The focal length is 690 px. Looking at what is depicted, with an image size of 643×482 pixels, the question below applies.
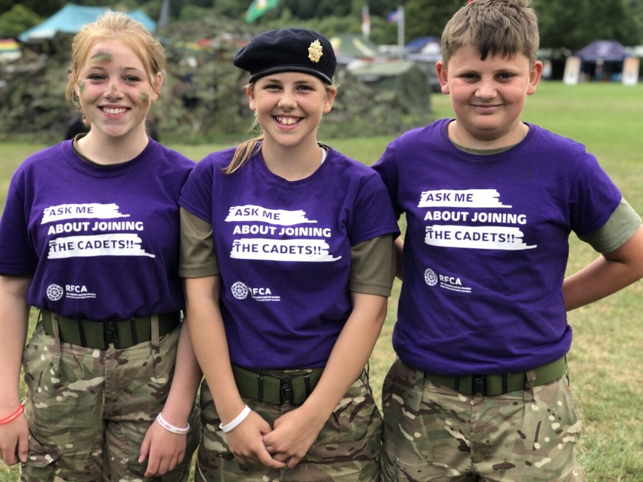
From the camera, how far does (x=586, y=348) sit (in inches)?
183

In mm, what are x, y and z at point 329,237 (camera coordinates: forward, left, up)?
(2023, -24, 9)

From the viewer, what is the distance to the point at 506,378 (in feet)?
6.66

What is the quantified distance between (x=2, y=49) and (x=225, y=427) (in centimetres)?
3410

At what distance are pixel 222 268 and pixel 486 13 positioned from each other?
3.58ft

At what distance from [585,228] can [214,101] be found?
44.8 ft

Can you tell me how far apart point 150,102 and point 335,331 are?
0.95 metres

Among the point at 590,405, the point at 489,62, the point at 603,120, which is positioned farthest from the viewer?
the point at 603,120

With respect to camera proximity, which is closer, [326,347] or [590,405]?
[326,347]

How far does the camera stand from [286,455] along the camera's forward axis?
6.61 feet

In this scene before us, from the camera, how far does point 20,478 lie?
2283 mm

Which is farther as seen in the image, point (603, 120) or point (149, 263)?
point (603, 120)

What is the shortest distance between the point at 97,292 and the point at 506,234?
124 cm

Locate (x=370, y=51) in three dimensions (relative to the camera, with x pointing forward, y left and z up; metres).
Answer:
(37.72, -2.69, 10.41)

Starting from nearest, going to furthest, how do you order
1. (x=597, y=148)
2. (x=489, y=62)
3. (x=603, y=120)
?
(x=489, y=62) → (x=597, y=148) → (x=603, y=120)

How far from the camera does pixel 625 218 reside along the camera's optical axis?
206 cm

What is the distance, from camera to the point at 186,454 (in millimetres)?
2275

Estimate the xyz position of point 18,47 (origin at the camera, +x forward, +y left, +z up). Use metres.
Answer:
(16.83, 7.41, 4.74)

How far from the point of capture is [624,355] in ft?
14.9

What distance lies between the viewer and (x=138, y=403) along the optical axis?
7.16ft

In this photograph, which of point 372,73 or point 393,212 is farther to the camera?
point 372,73

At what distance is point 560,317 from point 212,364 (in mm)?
1062

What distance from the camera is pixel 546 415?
203 cm
